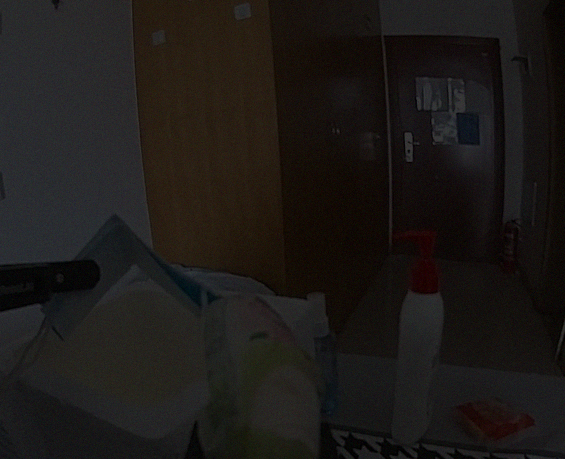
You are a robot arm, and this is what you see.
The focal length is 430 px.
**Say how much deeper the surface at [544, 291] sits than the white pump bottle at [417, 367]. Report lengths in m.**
around 2.08 m

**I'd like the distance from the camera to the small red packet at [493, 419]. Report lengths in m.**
around 0.35 m

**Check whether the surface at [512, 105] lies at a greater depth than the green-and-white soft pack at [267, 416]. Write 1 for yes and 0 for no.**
1

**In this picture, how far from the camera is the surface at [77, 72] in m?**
around 1.33 m

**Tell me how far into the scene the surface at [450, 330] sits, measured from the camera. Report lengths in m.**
around 2.30 m

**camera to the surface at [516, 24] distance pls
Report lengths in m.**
around 3.04 m

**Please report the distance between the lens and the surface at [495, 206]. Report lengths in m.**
around 3.50 m

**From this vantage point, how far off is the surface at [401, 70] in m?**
around 3.58 m

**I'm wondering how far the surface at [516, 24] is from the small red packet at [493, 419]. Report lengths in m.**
around 3.86 m

